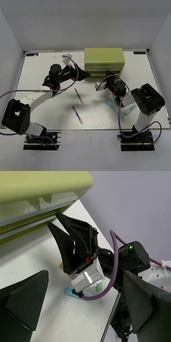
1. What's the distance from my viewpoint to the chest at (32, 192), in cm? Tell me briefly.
Somewhere near 18.8 cm.
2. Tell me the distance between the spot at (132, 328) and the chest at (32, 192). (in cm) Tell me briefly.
About 19.6 cm apart.
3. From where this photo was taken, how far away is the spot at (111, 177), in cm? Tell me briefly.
Close to 62.4 cm.
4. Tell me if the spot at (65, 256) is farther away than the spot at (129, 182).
No
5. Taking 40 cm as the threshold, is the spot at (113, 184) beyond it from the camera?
Yes
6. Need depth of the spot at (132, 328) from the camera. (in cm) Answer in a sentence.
It's about 11.1 cm away.
